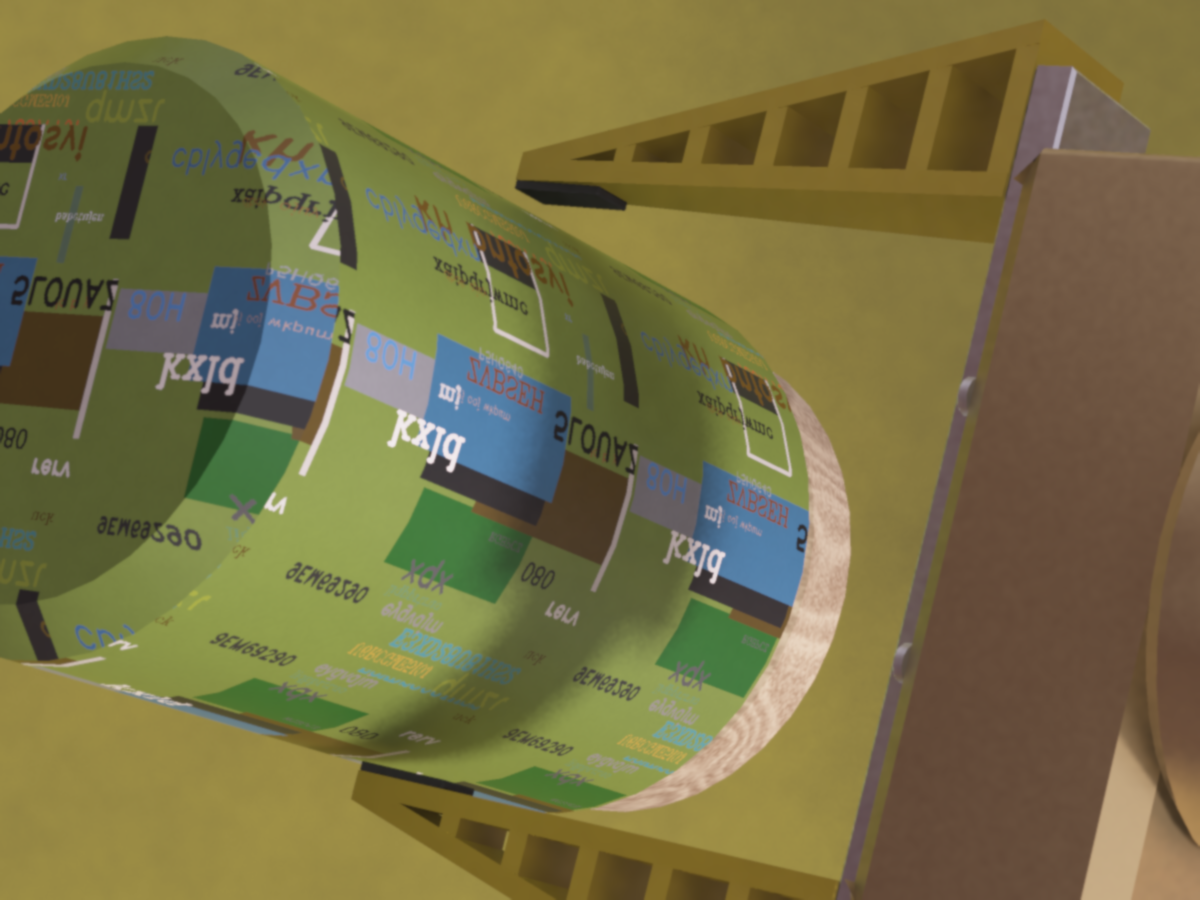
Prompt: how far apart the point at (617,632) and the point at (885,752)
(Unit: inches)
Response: 2.7

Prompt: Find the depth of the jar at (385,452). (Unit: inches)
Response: 15.4

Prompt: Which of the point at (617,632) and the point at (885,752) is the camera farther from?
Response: point at (617,632)

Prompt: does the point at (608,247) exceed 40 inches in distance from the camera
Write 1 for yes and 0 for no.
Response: 1

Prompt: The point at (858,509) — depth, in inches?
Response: 65.6

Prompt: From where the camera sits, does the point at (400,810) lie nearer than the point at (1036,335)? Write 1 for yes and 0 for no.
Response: 0

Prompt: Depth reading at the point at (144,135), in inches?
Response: 15.8

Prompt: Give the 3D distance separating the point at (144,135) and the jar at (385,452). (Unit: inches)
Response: 2.1

